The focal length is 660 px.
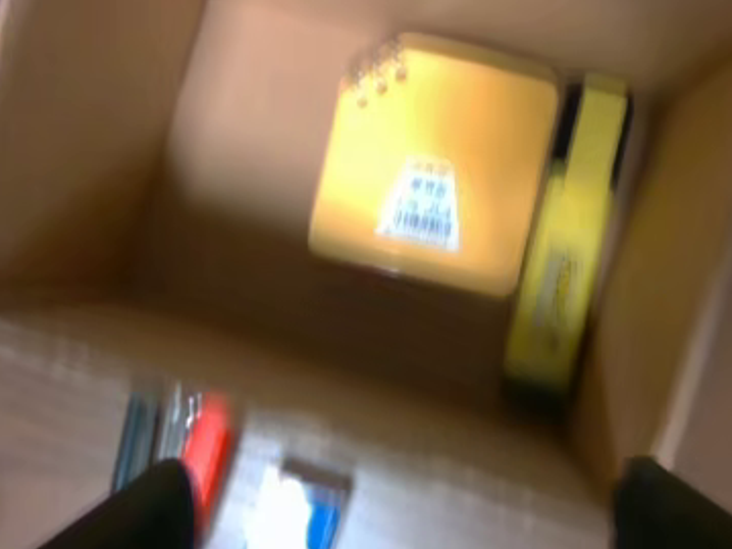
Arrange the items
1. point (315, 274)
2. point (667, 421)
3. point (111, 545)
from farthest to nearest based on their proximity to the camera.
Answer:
point (315, 274), point (667, 421), point (111, 545)

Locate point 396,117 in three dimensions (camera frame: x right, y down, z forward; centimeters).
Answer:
(1.1, -5.7, 23.8)

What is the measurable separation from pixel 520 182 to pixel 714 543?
0.180m

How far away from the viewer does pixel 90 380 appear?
274mm

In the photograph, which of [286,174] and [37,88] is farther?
[286,174]

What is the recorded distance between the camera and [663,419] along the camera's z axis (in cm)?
15.3

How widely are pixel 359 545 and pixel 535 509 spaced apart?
0.392 ft

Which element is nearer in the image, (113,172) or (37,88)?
(37,88)

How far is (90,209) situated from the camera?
23.1 cm

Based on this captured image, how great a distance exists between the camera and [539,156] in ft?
0.771

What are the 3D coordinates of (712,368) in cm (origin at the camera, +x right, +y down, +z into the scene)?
(13.2, 3.6, 24.5)

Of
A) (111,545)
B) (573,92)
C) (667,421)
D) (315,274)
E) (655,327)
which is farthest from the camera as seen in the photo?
(315,274)

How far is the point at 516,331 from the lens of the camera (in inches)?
9.62

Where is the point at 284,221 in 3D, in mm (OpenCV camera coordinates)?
(-31, -21, 262)

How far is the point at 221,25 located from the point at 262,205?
0.074 m

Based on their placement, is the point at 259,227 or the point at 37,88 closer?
the point at 37,88

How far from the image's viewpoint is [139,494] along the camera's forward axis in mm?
82

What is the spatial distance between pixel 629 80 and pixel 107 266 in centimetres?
20.1

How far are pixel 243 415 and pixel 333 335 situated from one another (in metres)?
0.094

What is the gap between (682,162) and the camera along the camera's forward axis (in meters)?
0.197

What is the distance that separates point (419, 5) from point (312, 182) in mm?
79

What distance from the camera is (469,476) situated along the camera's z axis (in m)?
0.163

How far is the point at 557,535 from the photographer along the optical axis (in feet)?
0.828
